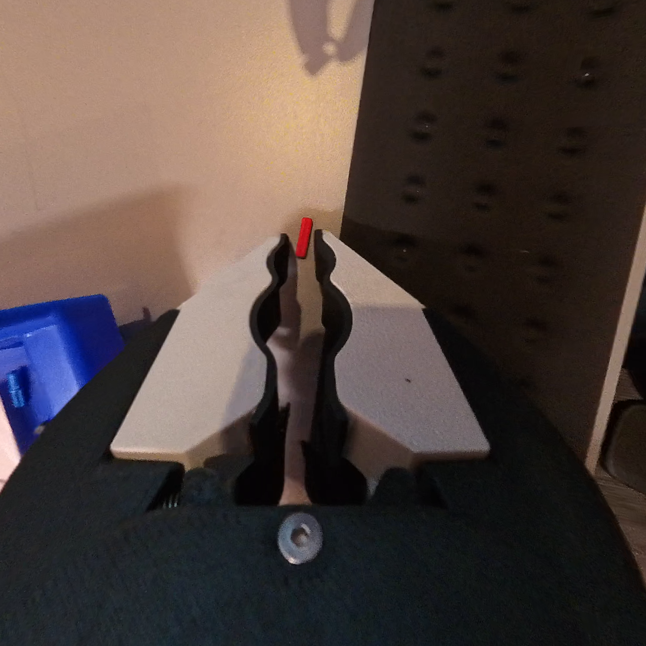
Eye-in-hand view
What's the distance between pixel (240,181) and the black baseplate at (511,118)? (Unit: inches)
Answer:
4.0 in
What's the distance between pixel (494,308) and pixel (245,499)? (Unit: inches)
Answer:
5.0 in
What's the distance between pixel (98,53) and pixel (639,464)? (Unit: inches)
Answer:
17.6 in
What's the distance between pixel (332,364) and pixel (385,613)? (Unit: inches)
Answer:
1.7 in
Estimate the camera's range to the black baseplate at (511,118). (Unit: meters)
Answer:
0.122 m
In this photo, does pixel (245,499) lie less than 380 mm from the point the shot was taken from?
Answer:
yes
